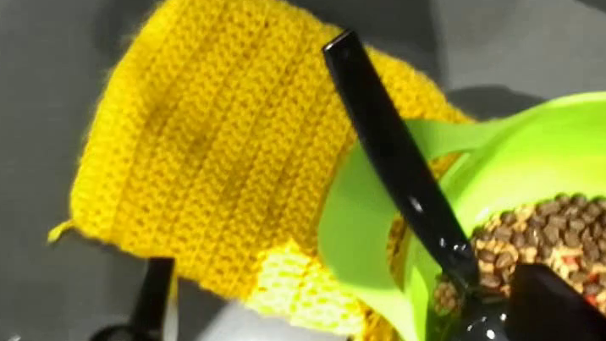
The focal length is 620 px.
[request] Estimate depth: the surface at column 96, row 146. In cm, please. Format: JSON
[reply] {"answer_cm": 32.3}
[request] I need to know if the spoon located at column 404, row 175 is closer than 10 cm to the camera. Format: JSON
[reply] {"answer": false}
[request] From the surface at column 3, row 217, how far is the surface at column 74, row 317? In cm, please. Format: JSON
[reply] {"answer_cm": 7.0}
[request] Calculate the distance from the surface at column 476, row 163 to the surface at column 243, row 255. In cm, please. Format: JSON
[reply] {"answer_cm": 12.3}
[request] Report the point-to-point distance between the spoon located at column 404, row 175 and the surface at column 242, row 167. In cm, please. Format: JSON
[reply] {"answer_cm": 11.4}
